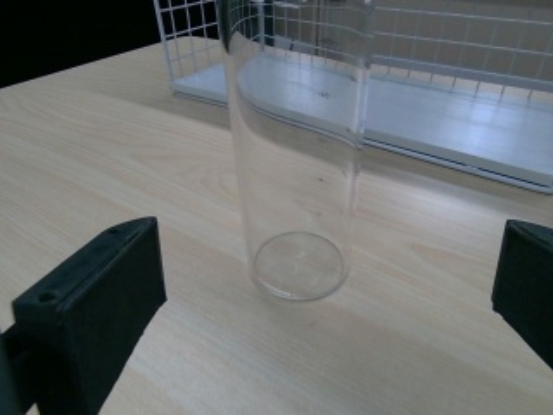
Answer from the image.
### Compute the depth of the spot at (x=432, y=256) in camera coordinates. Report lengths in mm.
I'd say 224 millimeters.

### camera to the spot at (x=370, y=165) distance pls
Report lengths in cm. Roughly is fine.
Roughly 31 centimeters.

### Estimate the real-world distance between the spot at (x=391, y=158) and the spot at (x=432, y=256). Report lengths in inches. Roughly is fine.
I'd say 5 inches.

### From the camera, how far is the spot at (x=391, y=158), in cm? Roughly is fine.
Close to 32 centimeters.

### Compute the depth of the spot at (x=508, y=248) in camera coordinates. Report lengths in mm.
About 88 millimeters from the camera.

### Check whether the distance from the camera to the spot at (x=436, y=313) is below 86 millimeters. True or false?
false

